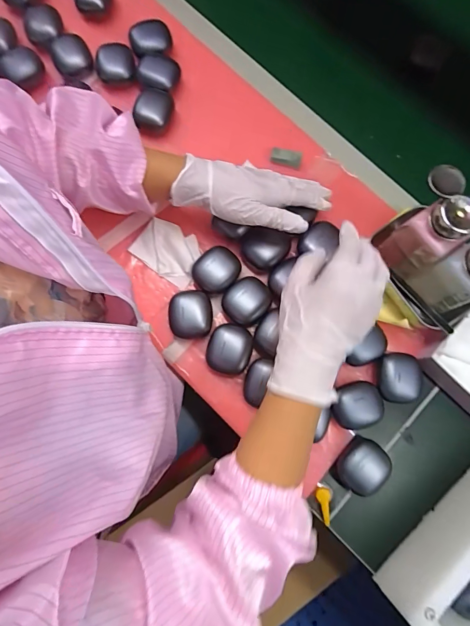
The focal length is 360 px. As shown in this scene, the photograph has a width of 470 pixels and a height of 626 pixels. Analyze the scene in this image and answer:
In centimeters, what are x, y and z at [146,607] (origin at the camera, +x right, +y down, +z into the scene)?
(-5.5, 18.2, 22.5)

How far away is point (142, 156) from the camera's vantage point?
0.365 m

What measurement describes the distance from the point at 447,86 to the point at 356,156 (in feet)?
0.922

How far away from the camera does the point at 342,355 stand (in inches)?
12.29

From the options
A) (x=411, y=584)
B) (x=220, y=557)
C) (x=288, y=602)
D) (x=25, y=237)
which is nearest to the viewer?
(x=25, y=237)

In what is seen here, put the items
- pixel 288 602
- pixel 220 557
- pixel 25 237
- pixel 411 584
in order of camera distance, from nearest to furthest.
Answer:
pixel 25 237 < pixel 220 557 < pixel 411 584 < pixel 288 602

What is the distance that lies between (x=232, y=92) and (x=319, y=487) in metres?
0.544

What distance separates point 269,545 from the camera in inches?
10.57

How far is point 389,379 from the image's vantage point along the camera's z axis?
41.7 cm

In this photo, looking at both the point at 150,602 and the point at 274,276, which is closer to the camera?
the point at 150,602

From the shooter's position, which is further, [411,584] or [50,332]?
[411,584]

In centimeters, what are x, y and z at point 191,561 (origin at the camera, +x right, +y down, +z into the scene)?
(-3.0, 17.5, 25.6)

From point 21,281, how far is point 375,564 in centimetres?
46.0

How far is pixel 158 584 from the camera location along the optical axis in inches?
9.21

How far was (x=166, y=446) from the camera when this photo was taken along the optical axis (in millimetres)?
374

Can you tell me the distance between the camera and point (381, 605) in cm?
102.1

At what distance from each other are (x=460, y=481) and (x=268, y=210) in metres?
0.380

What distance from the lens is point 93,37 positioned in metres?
0.534

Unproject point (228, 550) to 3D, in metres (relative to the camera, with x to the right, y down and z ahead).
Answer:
(-0.005, 0.171, 0.263)

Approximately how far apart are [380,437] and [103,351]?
342mm

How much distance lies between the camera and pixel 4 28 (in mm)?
492

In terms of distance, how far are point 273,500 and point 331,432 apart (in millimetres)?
164

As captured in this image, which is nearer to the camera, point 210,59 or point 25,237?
point 25,237
